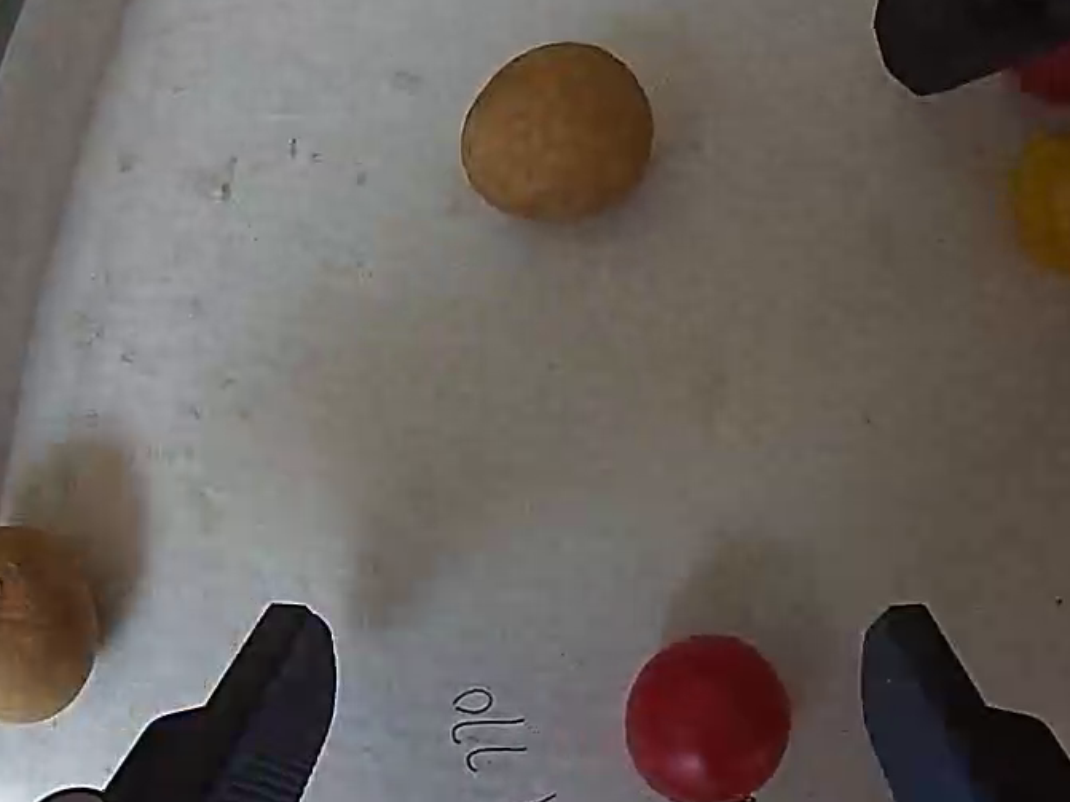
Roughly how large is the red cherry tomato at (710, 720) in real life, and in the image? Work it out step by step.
True size ≈ 2.2 cm
Edges: (645, 781), (771, 665)
Apparent size = √((771 - 645)² + (781 - 665)²) = 171 px
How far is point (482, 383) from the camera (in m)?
0.140
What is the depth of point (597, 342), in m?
0.141
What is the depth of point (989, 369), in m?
0.140
